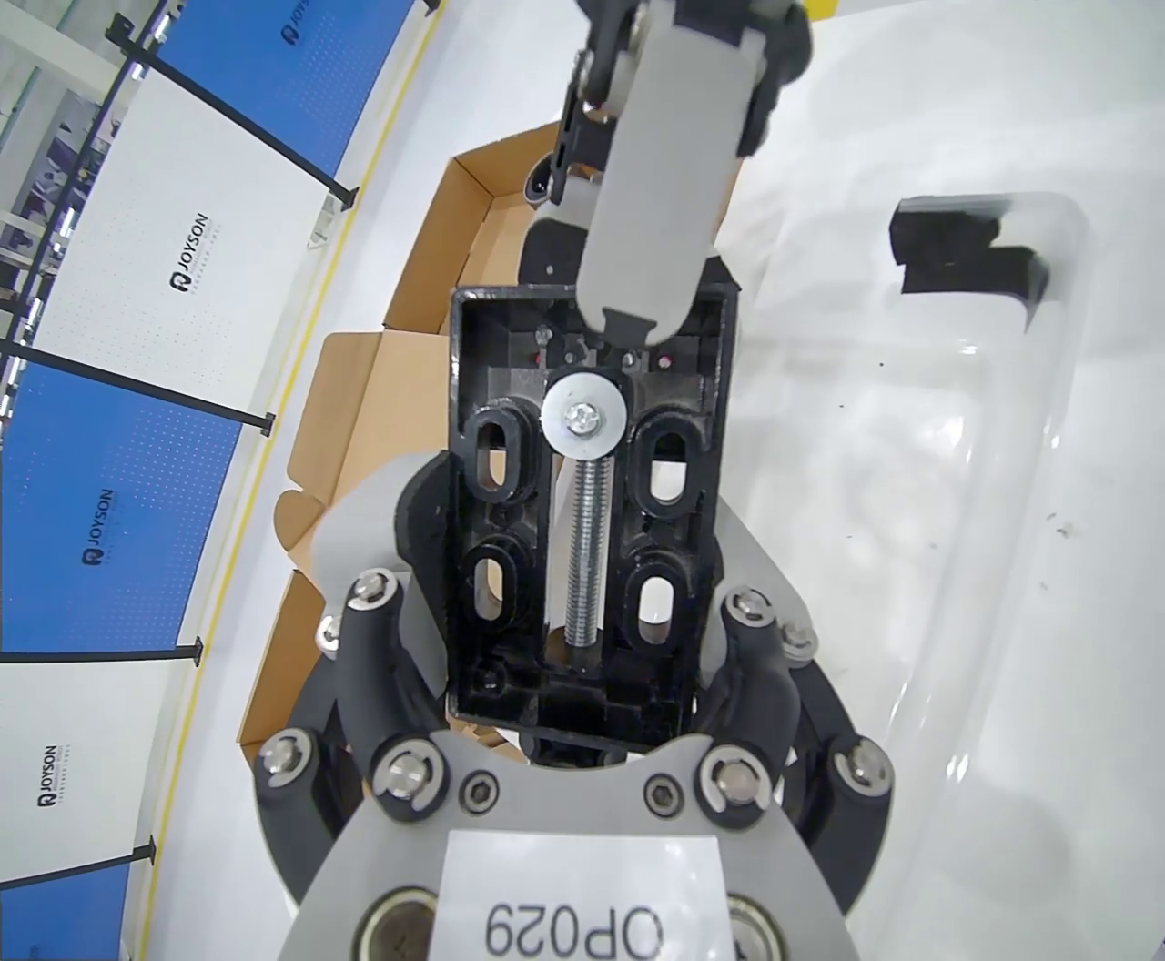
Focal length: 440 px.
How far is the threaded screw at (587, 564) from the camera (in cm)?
10.5
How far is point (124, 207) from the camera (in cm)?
178.7
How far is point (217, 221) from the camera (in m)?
2.092
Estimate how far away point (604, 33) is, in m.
0.076
